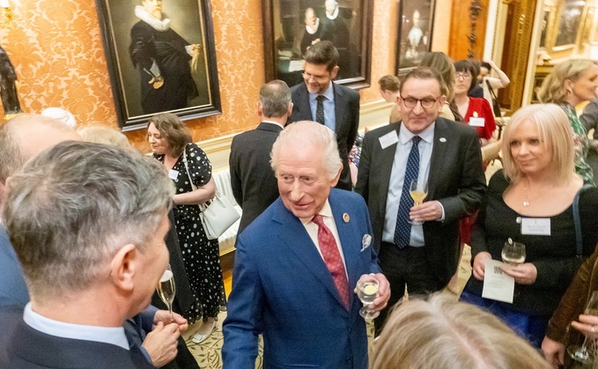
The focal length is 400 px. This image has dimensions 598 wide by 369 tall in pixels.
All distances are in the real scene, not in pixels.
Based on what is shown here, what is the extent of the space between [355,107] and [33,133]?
2.83 metres

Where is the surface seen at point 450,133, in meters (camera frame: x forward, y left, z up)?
(2.29, -0.87, 0.29)

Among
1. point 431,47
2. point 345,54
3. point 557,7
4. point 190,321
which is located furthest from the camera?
point 557,7

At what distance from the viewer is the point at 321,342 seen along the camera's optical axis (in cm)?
158

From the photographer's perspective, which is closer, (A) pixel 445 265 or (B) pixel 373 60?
(A) pixel 445 265

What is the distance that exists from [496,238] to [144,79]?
3116mm

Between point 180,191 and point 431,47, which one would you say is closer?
point 180,191

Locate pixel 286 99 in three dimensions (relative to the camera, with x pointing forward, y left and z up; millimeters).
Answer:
(2873, 89, 616)

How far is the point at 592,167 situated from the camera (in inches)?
126

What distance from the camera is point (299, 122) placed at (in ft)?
5.26

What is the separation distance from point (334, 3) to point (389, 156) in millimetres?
3319

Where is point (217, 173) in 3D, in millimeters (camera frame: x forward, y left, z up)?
(4246, 873, 122)

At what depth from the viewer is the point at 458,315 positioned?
0.79 metres

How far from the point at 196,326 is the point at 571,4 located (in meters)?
11.0

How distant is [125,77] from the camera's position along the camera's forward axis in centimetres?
348

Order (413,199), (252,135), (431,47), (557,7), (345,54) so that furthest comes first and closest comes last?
(557,7) → (431,47) → (345,54) → (252,135) → (413,199)

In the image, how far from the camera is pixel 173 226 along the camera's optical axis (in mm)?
2469

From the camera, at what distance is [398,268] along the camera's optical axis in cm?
241

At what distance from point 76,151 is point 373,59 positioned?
217 inches

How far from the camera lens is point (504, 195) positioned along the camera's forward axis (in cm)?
201

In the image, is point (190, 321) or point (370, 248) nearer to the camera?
point (370, 248)

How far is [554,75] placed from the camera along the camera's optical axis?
344cm

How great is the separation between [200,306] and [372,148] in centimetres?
204
